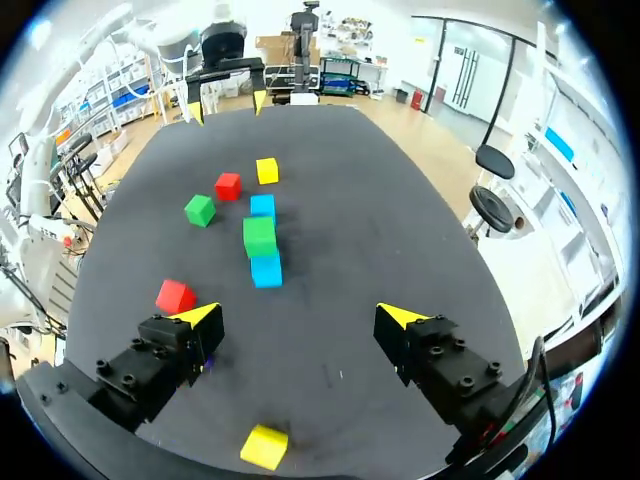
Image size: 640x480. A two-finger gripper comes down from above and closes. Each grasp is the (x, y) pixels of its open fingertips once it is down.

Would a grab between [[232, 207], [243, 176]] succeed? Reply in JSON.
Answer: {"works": true}

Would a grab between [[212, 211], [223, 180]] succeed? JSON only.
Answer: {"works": false, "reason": "blocked"}

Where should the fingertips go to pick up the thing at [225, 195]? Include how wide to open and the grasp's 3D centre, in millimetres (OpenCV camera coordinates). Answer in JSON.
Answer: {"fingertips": [[212, 184], [251, 195]], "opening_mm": 79, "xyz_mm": [-118, -67, 310]}

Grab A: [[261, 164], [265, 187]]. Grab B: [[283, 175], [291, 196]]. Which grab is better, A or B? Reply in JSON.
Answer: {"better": "A", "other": "finger_hits_object"}

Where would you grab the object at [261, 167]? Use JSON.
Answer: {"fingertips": [[251, 176], [283, 172]]}

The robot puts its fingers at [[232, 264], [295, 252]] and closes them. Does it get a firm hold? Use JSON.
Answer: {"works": true}

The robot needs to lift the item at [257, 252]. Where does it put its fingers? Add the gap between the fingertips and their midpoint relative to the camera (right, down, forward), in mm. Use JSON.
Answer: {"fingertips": [[238, 257], [288, 251]], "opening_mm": 53, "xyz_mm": [-44, 23, 215]}

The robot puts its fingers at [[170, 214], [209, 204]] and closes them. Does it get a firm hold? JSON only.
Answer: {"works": false, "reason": "finger_hits_object"}

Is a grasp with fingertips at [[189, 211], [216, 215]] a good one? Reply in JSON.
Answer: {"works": true}

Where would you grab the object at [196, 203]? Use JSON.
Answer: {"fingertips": [[183, 220], [222, 209]]}

